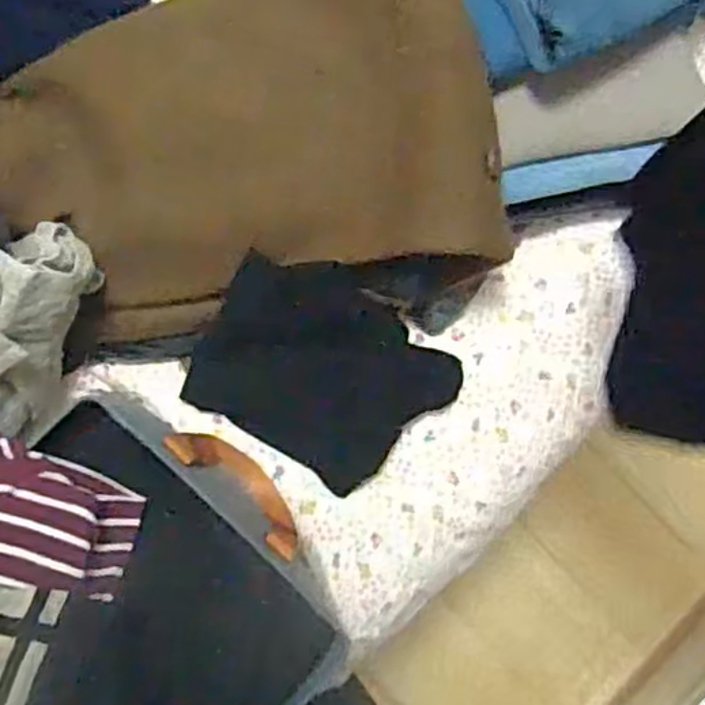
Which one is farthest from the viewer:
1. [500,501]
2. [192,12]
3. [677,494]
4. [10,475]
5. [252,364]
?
[677,494]

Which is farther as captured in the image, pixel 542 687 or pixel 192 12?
pixel 542 687

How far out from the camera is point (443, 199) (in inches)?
28.79

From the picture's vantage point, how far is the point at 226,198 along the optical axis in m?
0.778

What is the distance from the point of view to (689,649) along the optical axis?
1.413 m

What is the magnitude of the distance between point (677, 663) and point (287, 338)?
3.170 feet

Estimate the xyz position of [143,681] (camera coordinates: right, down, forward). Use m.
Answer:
(-0.153, 0.236, 0.625)

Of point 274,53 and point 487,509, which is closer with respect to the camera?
point 274,53

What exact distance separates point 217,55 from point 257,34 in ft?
0.137

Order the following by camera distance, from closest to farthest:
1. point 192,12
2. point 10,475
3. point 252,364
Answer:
point 10,475 → point 192,12 → point 252,364

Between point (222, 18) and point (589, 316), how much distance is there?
1.535 feet

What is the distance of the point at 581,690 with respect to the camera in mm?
1522

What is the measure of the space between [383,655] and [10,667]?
42.27 inches

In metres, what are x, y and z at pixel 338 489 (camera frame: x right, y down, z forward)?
(-0.016, 0.131, 0.842)

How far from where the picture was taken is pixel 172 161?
0.769 m

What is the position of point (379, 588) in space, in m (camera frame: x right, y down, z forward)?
(0.024, 0.231, 0.864)

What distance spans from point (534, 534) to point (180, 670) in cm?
102.7

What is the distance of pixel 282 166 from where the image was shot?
2.520ft

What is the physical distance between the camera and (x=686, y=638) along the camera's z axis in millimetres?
1429

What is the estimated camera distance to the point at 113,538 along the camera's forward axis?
0.636 m

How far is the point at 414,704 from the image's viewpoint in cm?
152.7

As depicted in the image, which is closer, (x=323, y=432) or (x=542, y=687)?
(x=323, y=432)

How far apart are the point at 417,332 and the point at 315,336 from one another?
0.102 meters
